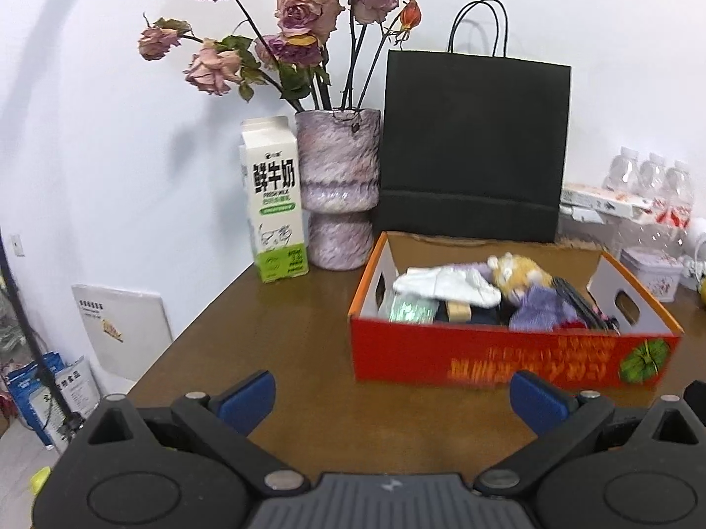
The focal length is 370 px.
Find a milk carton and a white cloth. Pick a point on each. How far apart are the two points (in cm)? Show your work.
Milk carton: at (274, 200), depth ≈ 47.7 cm
White cloth: at (445, 282), depth ≈ 38.4 cm
Offset in the image plane ≈ 24.2 cm
Depth offset = 47.7 - 38.4 = 9.3 cm
Distance = sqrt(offset in the image plane^2 + depth offset^2) = sqrt(24.2^2 + 9.3^2) = 25.9 cm
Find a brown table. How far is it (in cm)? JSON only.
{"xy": [296, 348], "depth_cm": 37.8}
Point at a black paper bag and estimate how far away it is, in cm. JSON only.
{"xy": [474, 151], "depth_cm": 46.4}
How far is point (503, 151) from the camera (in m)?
0.457
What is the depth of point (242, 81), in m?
0.387
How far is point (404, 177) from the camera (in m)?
0.491
